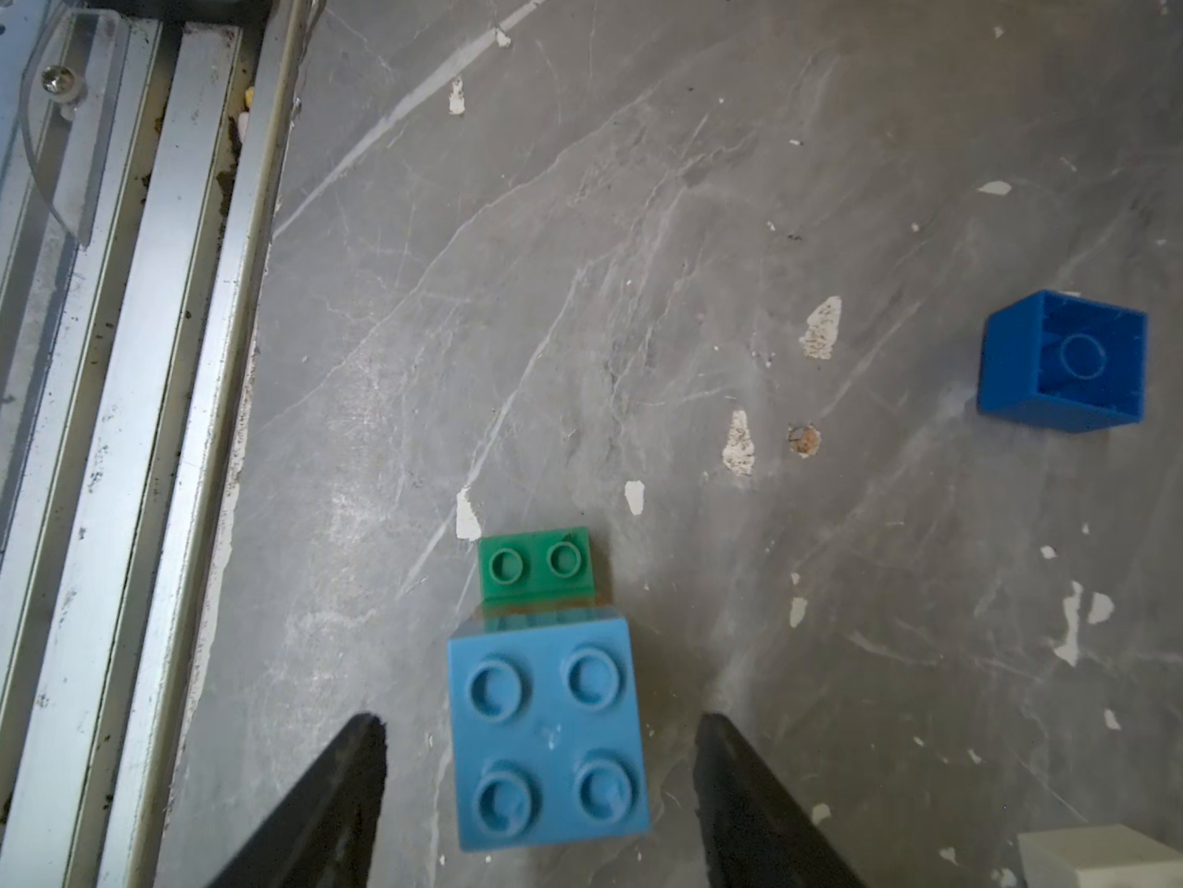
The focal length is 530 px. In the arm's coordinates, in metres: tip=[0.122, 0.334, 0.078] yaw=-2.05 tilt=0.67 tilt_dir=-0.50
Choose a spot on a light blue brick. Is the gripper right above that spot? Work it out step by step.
Light blue brick: at (546, 739)
Going straight down, the gripper lands at: (531, 744)
Error right in the picture ~ 0.003 m
Error up in the picture ~ 0.003 m
Picture right, in the arm's axes = (cos(yaw), sin(yaw)) = (cos(-2.05), sin(-2.05)) = (-0.461, -0.887)
Picture up, in the arm's axes = (-sin(yaw), cos(yaw)) = (0.887, -0.461)
Move = error right * picture right + error up * picture up = 0.003 * (-0.461, -0.887) + 0.003 * (0.887, -0.461) = (0.001, -0.004) m
New position = tip + move = (0.122, 0.334) + (0.001, -0.004) = (0.123, 0.330) m
Length of the move = sqrt(0.001**2 + (-0.004)**2) = 0.004 m
Lined up (within 0.02 m)? 0.004 < 0.02, so yes
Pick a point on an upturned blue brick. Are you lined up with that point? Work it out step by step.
Upturned blue brick: at (1064, 362)
Going straight down, the gripper lands at: (531, 744)
Error right in the picture ~ 0.160 m
Error up in the picture ~ 0.085 m
Picture right, in the arm's axes = (cos(yaw), sin(yaw)) = (cos(-2.05), sin(-2.05)) = (-0.461, -0.887)
Picture up, in the arm's axes = (-sin(yaw), cos(yaw)) = (0.887, -0.461)
Move = error right * picture right + error up * picture up = 0.160 * (-0.461, -0.887) + 0.085 * (0.887, -0.461) = (0.002, -0.181) m
New position = tip + move = (0.122, 0.334) + (0.002, -0.181) = (0.124, 0.153) m
Length of the move = sqrt(0.002**2 + (-0.181)**2) = 0.181 m
Lined up (within 0.02 m)? 0.181 >= 0.02, so no
